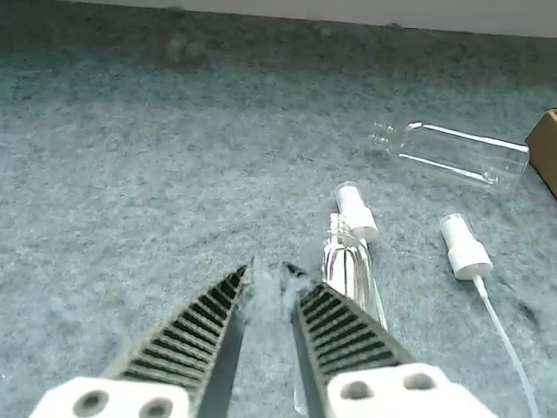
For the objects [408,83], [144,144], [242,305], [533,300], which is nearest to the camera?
[242,305]

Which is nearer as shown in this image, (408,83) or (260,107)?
(260,107)

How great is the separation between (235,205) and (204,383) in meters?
0.22

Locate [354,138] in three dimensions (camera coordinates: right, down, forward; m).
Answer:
(0.070, -0.062, 0.362)

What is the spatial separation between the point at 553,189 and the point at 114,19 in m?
0.49

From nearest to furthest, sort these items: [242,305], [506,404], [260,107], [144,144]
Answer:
[242,305] < [506,404] < [144,144] < [260,107]

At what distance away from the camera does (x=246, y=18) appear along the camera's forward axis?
19.55 inches

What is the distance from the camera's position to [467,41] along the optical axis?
522 mm

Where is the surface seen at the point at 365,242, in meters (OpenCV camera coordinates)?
(0.062, 0.026, 0.279)

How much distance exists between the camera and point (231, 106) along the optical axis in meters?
0.37

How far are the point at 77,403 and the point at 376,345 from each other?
0.199 feet

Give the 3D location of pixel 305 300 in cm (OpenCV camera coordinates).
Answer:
(0.7, 2.6, 10.9)

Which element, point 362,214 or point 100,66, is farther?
point 100,66

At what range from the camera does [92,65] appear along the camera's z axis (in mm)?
394

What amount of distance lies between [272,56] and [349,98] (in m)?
0.11

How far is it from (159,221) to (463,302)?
0.696 feet

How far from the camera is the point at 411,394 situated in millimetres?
72

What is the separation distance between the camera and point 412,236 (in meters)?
0.29

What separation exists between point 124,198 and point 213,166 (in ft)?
0.23

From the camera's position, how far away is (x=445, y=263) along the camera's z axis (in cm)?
27.9

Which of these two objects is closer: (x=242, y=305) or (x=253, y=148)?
(x=242, y=305)

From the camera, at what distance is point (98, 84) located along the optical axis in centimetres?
37.3

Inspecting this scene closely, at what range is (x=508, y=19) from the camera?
50.6 cm
